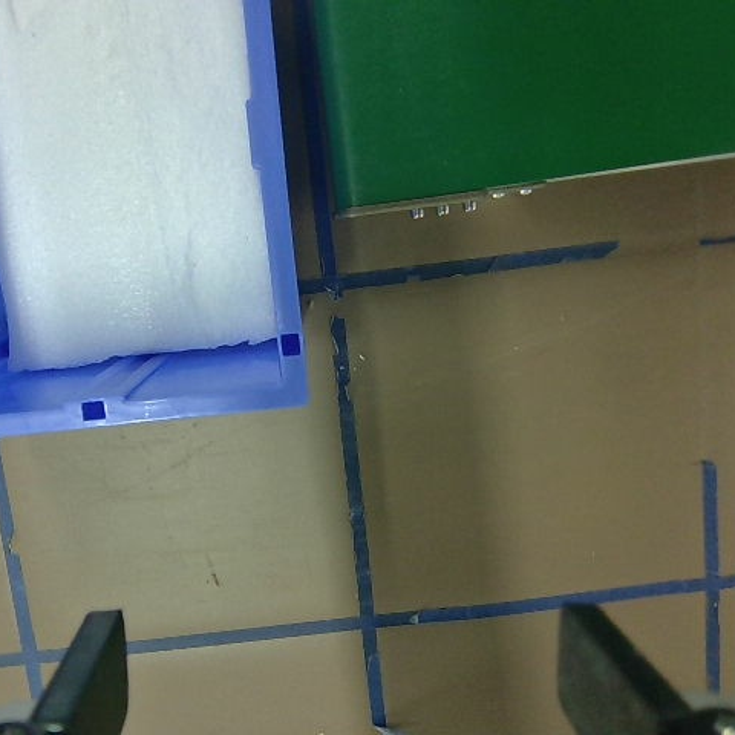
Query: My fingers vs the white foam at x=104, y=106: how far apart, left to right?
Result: 11.2 cm to the left
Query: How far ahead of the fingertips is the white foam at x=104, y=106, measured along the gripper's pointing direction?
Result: About 25.4 cm
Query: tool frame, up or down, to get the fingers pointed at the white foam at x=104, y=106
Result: Up
